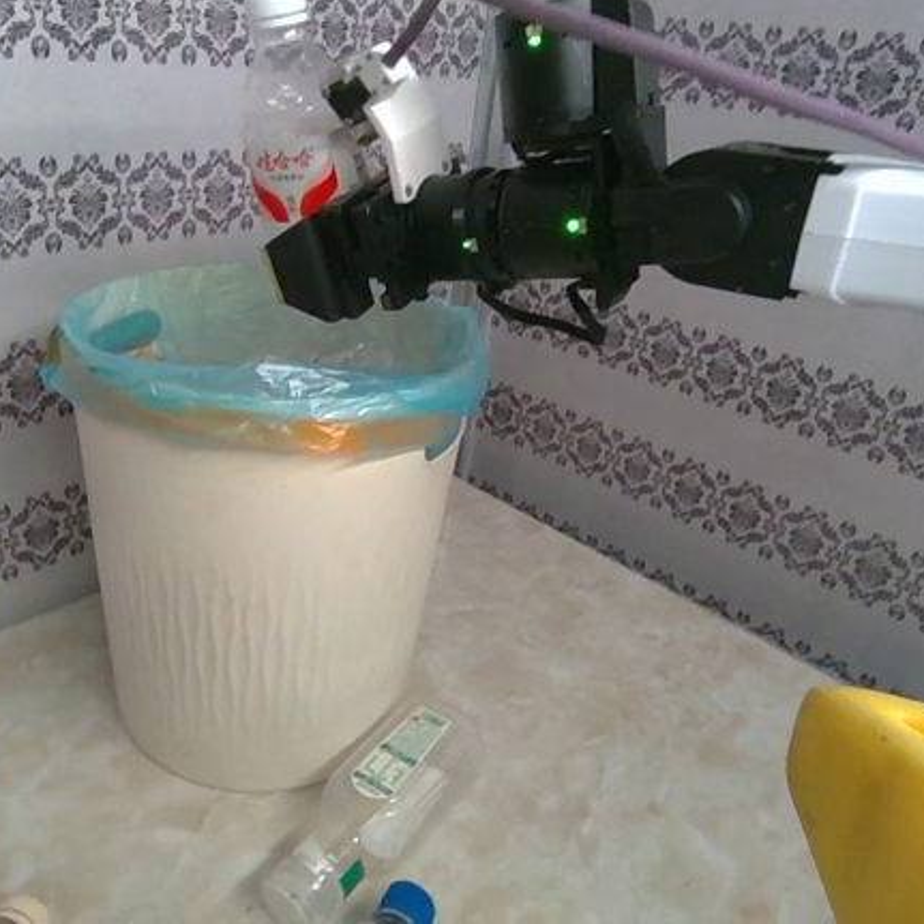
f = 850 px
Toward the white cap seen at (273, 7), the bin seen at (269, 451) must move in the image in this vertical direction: up.
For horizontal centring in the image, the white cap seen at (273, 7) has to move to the right.
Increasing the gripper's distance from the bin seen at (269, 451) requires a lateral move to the right.
